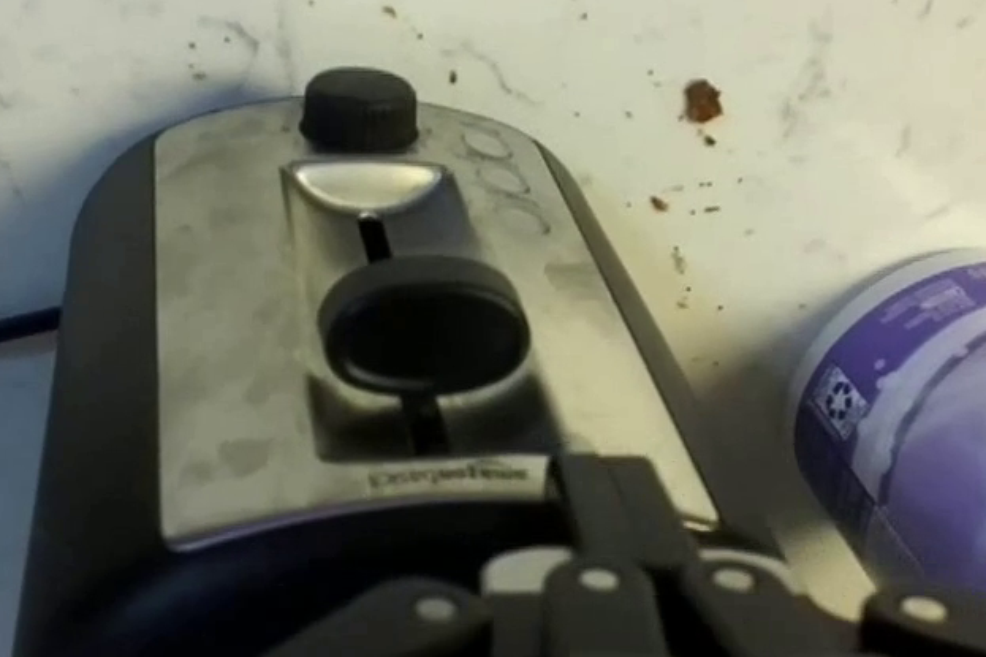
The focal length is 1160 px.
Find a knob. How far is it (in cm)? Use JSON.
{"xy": [360, 111], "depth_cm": 27.6}
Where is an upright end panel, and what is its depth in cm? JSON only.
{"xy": [233, 336], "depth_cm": 22.6}
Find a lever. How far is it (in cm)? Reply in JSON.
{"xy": [424, 330], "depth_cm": 20.6}
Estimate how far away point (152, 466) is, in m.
0.202
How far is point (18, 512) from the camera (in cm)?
38.8
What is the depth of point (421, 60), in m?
0.319
